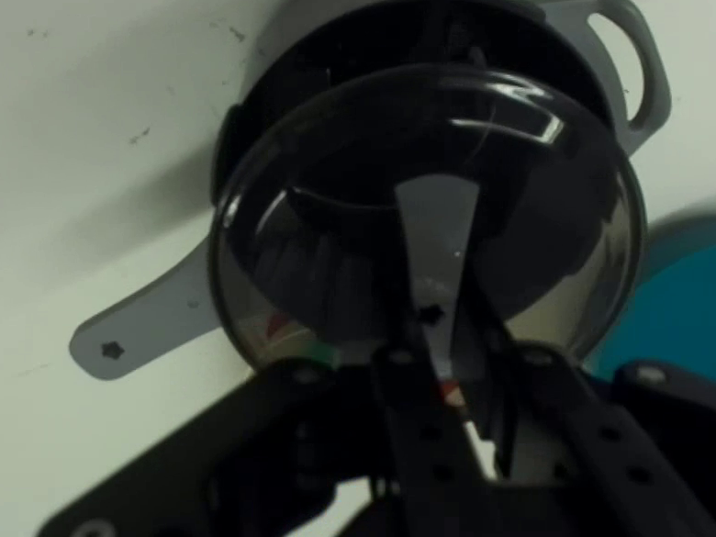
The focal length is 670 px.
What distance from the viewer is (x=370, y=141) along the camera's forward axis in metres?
0.162

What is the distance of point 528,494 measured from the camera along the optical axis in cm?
9.8

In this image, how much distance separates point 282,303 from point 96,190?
13.2cm

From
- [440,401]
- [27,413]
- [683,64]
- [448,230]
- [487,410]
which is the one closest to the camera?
[440,401]

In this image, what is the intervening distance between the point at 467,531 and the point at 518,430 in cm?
4.9

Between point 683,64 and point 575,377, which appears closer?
point 575,377

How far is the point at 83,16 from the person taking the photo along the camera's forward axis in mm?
238

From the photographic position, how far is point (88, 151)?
263 mm

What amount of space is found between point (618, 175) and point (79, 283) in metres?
0.226

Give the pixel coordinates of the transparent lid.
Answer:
(421, 145)

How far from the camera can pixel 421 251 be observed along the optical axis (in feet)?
0.527

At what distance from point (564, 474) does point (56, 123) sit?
23.2 centimetres

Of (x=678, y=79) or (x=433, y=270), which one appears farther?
(x=678, y=79)

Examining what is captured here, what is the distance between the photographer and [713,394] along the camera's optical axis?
12.1 cm

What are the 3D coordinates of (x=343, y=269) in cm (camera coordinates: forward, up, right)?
(17.7, 0.0, -0.4)

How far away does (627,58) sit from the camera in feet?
0.859

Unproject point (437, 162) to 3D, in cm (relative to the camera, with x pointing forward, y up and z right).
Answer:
(16.5, 2.6, 1.9)

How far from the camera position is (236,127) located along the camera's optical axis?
0.576 ft
